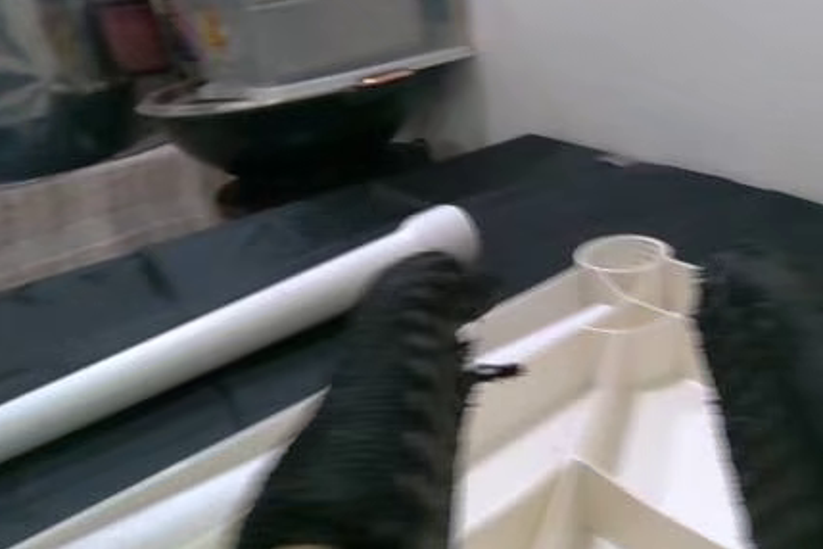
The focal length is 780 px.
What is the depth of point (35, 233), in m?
1.065
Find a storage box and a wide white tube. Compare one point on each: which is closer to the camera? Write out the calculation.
Storage box: pixel (296, 16), depth ≈ 88.4 cm
Wide white tube: pixel (313, 296), depth ≈ 51.6 cm
Depths: 51.6 < 88.4
Closer: wide white tube
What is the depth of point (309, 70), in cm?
90.8
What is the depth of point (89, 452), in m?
0.419
